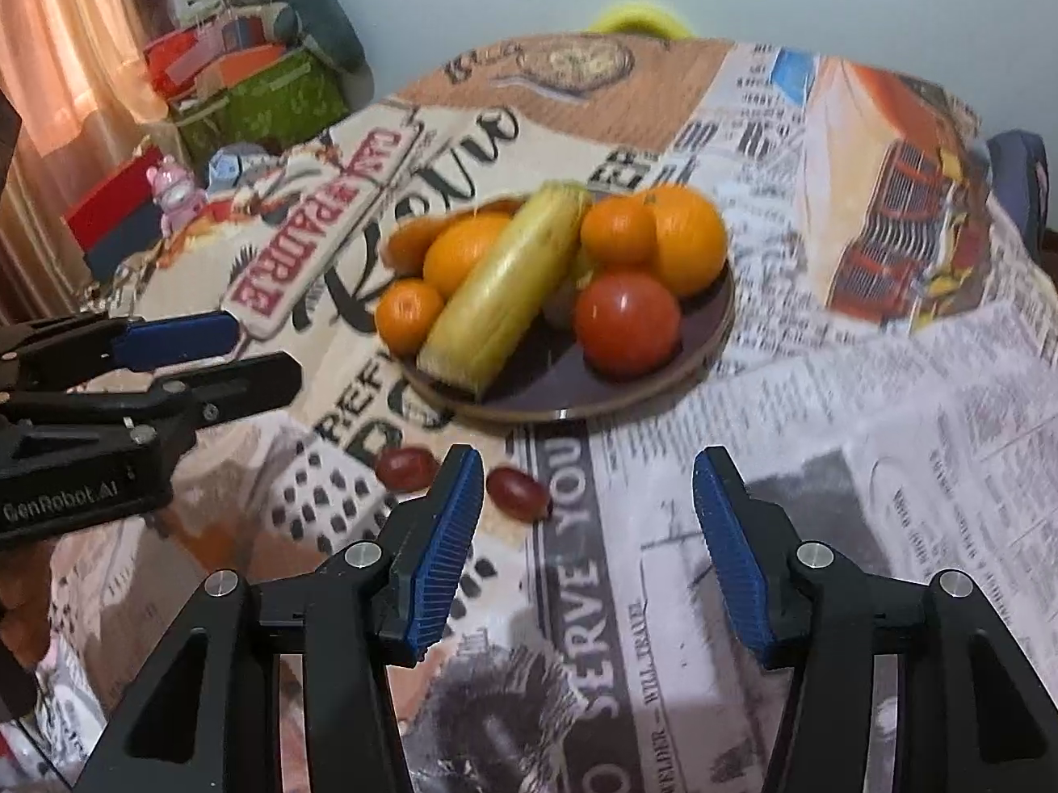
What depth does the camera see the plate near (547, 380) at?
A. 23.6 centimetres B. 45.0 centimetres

A.

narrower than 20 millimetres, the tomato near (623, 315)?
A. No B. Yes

A.

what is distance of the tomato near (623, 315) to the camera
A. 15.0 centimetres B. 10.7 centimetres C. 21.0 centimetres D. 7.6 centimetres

C.

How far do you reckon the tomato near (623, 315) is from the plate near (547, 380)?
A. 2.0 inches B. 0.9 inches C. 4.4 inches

A.

